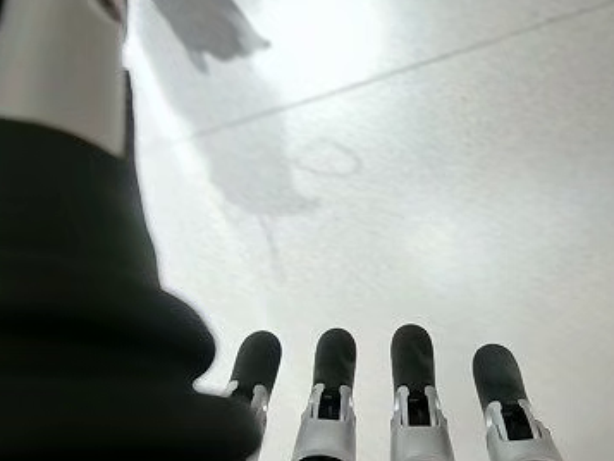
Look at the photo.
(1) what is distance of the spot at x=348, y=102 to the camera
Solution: About 53.5 cm.
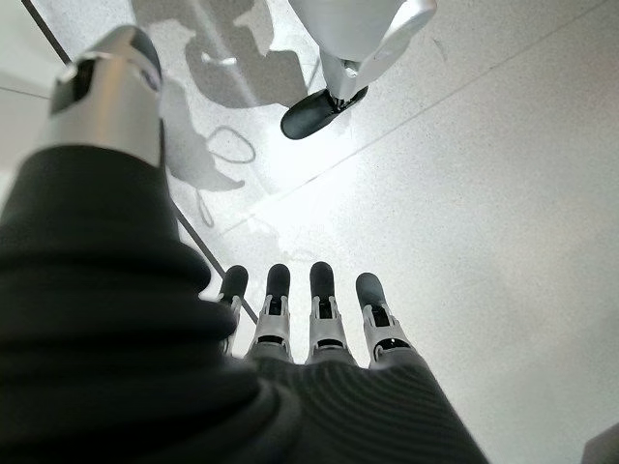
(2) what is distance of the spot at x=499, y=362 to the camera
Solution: About 63.5 cm.
